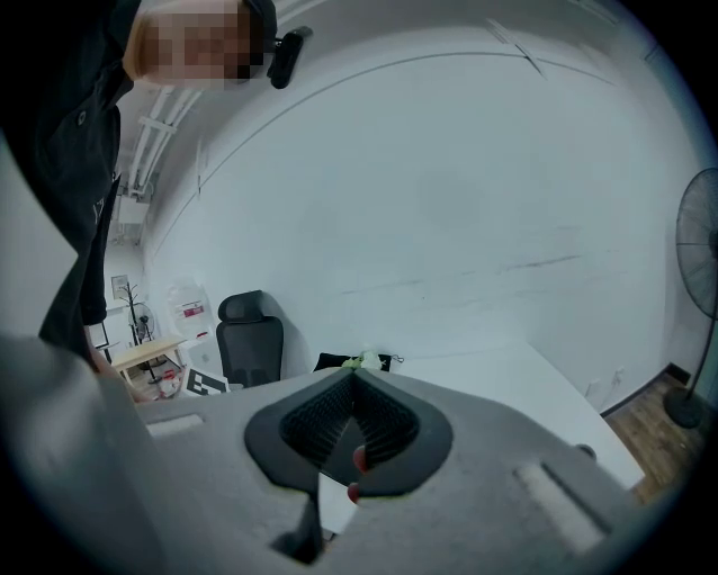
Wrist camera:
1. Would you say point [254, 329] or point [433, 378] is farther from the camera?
point [254, 329]
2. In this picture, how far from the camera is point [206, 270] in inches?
41.9 inches
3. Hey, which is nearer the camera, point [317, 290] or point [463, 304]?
point [463, 304]
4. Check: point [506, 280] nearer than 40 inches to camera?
yes
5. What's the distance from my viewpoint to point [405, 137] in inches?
20.1 inches
